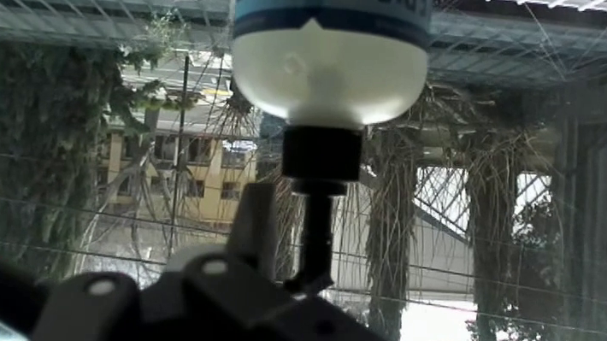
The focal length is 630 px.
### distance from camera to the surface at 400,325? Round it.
55 centimeters

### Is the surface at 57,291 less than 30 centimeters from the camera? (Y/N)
Y

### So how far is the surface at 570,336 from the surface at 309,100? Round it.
48 centimeters

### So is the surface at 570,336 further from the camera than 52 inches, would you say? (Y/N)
N

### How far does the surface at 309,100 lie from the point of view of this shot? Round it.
19 centimeters

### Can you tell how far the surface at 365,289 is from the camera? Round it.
55 centimeters

